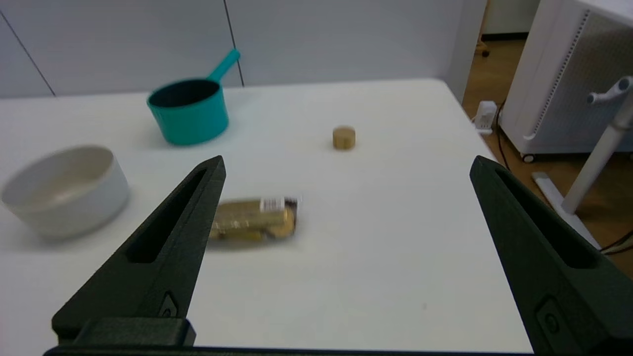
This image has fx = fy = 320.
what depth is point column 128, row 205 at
0.398 m.

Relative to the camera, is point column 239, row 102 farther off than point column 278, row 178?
Yes.

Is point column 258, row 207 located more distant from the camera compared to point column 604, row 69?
No.

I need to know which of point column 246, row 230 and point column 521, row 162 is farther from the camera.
Point column 521, row 162.

